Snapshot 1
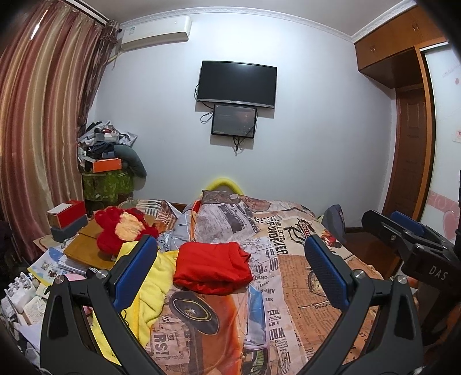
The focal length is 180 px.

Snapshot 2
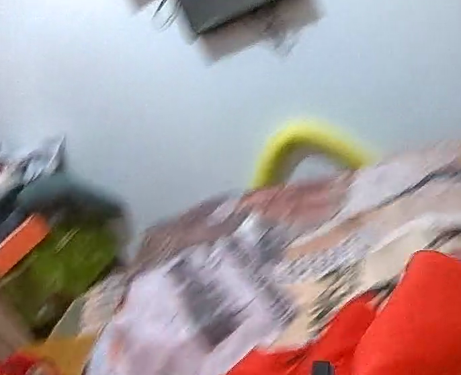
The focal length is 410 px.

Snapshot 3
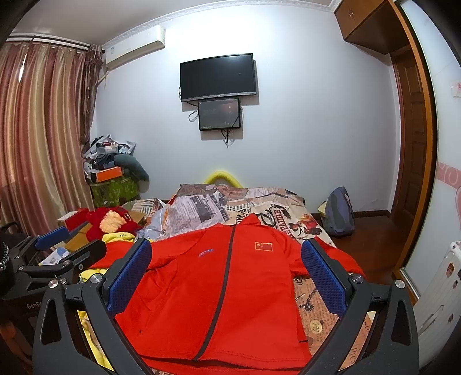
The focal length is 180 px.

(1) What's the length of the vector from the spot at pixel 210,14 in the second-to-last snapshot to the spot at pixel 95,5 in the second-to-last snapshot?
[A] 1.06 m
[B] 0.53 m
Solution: [B]
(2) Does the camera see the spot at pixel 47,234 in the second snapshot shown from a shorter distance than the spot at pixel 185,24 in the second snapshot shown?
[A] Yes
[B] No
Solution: [B]
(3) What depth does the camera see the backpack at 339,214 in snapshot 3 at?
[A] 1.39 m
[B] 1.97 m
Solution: [A]
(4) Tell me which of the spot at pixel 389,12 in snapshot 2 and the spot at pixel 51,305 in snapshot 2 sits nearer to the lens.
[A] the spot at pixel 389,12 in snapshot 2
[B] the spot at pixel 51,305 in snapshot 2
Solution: [A]
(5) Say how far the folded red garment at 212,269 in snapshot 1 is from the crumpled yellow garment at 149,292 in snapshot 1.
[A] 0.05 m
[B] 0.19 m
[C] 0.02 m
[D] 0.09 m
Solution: [B]
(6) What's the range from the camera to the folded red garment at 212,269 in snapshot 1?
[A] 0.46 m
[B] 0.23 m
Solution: [A]
